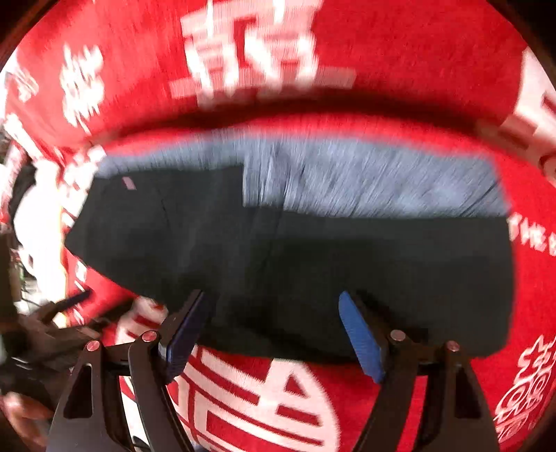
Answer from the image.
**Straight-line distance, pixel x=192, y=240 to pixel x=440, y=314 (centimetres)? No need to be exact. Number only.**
22

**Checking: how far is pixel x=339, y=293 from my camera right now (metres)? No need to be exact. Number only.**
0.14

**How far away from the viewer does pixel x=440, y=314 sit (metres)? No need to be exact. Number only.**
0.11

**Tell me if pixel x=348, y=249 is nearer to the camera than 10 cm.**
No.

